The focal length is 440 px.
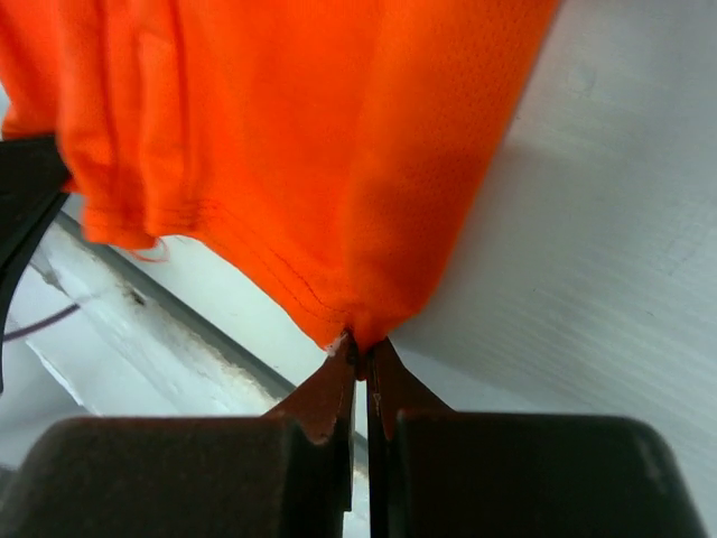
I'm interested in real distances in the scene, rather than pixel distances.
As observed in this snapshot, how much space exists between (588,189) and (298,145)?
0.269 ft

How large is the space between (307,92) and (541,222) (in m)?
0.072

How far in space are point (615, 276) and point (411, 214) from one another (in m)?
0.048

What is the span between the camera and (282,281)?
163 mm

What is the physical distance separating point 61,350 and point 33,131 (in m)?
0.572

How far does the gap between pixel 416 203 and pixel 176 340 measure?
23.0cm

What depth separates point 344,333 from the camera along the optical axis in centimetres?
14.0

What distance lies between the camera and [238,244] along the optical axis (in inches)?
6.80

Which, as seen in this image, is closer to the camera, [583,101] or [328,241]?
[583,101]

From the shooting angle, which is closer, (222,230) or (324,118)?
(324,118)

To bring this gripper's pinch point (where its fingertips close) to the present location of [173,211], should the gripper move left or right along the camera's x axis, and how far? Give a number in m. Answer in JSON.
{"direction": "left", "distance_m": 0.074}

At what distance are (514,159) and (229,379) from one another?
0.224 metres

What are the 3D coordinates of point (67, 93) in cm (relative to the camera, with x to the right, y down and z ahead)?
(-11.5, -6.9, 16.9)

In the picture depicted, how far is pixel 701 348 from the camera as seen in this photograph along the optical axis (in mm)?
90

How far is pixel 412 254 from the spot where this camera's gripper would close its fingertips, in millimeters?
43

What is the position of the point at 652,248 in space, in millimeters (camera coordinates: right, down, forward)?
(57, -5, 85)

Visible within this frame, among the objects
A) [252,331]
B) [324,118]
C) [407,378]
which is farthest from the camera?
[252,331]

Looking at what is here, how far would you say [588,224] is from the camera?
0.091 metres

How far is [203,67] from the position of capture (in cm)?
14.1

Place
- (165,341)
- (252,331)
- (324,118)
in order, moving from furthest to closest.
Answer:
(165,341)
(252,331)
(324,118)

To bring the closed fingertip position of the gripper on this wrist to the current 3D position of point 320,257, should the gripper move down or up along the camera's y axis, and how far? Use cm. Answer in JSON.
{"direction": "up", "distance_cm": 2.8}

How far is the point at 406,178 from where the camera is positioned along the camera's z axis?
10.8 cm

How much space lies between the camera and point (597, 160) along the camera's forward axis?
0.083m

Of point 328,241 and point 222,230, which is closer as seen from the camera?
point 328,241

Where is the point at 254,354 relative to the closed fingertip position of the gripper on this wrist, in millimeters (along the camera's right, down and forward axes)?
(-58, 22, 92)

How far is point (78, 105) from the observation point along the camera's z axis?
0.169 metres

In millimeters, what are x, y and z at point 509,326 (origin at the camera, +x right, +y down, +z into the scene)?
(39, 15, 118)
